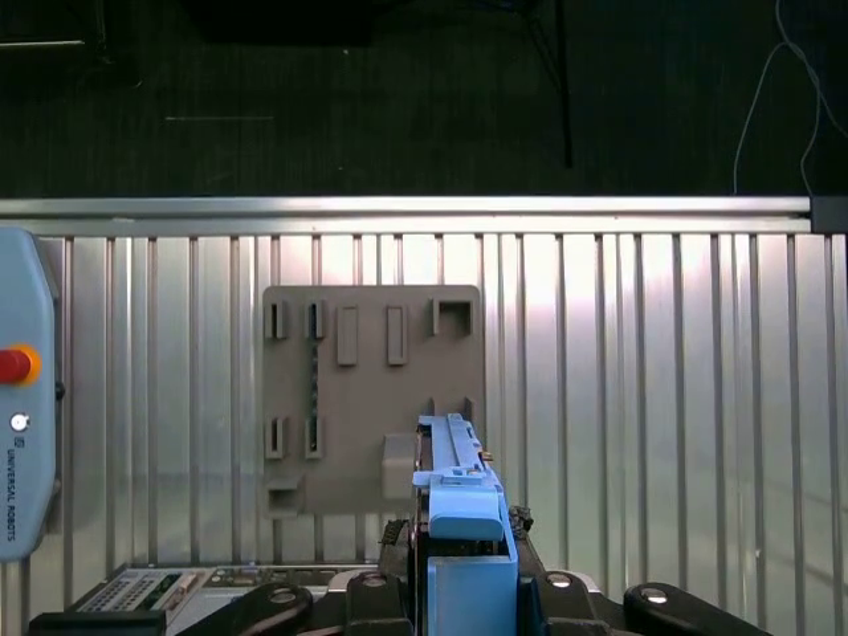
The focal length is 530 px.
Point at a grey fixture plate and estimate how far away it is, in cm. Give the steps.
Location: (351, 399)
Edge pixels: (372, 287), (373, 511)
Size in pixels = sqrt((373 - 372)^2 + (511 - 287)^2) = 224 px
Real size ≈ 21.4 cm
Depth = focal length * real size / size in pixels = 530 * 21.4 / 224 = 50.6 cm
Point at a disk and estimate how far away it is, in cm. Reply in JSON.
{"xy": [453, 484], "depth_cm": 14.8}
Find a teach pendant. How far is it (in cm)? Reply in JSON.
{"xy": [20, 424], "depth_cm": 45.3}
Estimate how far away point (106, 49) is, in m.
1.207
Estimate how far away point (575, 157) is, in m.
1.338
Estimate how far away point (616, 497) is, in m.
0.518
